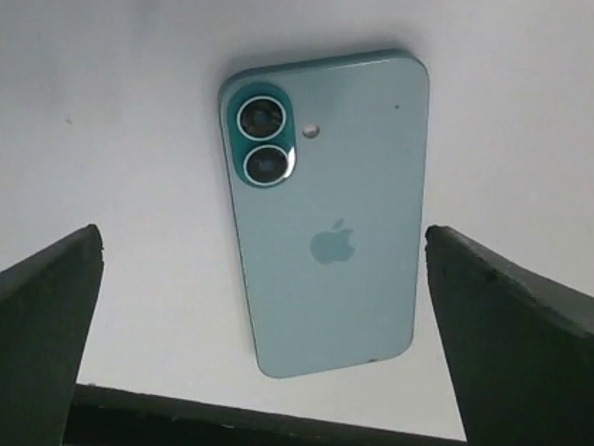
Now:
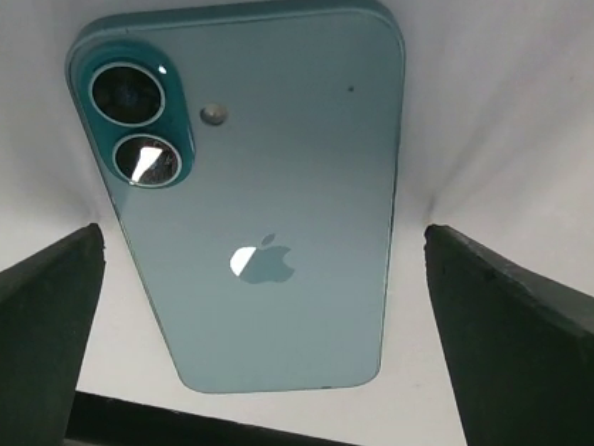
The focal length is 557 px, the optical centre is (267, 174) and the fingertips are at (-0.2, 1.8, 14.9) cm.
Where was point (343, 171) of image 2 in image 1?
[391, 169]
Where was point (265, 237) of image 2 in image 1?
[336, 222]
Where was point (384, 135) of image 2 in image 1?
[418, 142]
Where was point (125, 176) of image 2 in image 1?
[250, 178]
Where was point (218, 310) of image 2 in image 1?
[297, 291]
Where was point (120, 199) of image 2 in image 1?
[239, 198]
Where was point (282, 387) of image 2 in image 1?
[337, 366]
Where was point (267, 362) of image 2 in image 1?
[329, 341]
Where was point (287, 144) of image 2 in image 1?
[357, 149]
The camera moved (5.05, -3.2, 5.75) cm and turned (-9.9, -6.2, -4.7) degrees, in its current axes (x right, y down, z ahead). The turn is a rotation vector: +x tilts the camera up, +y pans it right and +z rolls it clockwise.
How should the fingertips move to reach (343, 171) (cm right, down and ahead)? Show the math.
Match in image 1: (391, 169)
Lens distortion: small
With the camera's turn undone = (391, 169) rotated by (9.9, 6.2, 4.7) degrees = (463, 83)
Parallax in x = 463 - 343 = 120 px
Pixels from centre = 463 - 267 = 196 px
Depth = (focal length * move right - pixels from centre * move ahead) / parallax = (557 * 5.05 - 196 * 5.75) / 120 = (2812.85 - 1127) / 120 = 1685.85 / 120 = 14.0 cm
Right of the camera = (x - centre x) * depth / focal length = (343 - 267) * 14.0 / 557 = 1.9 cm
Down from the camera = (y - centre y) * depth / focal length = (171 - 174) * 14.0 / 557 = -0.1 cm
From the fingertips = (right, down, depth) - fingertips = (1.9, -0.1, 14.0) - (-0.2, 1.8, 14.9) = (2.1, -1.9, -0.9) cm
Between the fingers? no
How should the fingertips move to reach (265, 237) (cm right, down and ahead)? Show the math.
Match in image 1: (336, 222)
Lens distortion: small
With the camera's turn undone = (336, 222) rotated by (9.9, 6.2, 4.7) degrees = (398, 134)
Parallax in x = 398 - 265 = 133 px
Pixels from centre = 398 - 267 = 131 px
Depth = (focal length * move right - pixels from centre * move ahead) / parallax = (557 * 5.05 - 131 * 5.75) / 133 = (2812.85 - 753.25) / 133 = 2059.6 / 133 = 15.5 cm
Right of the camera = (x - centre x) * depth / focal length = (265 - 267) * 15.5 / 557 = -0.1 cm
Down from the camera = (y - centre y) * depth / focal length = (237 - 174) * 15.5 / 557 = 1.8 cm
From the fingertips = (right, down, depth) - fingertips = (-0.1, 1.8, 15.5) - (-0.2, 1.8, 14.9) = (0.1, 0.0, 0.6) cm
Between the fingers? yes
